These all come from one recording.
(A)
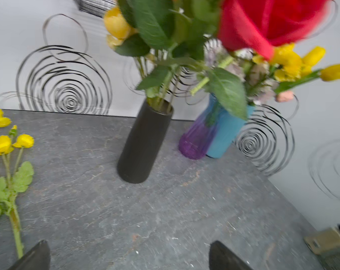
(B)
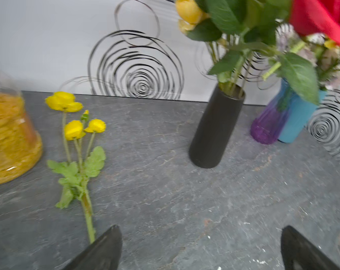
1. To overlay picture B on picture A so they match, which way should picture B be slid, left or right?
left
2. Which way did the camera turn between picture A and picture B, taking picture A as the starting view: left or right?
left
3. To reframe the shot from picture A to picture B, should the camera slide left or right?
left
